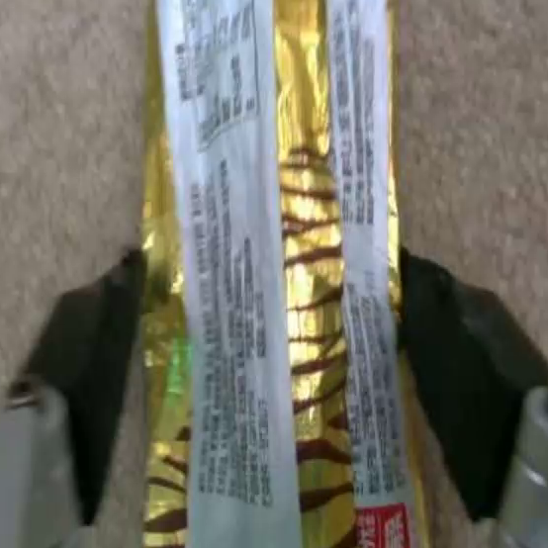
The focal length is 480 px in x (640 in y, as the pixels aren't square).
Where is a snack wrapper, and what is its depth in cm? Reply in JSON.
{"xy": [285, 485], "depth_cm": 10.5}
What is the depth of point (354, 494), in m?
0.11
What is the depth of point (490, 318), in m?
0.09
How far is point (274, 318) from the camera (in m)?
0.11
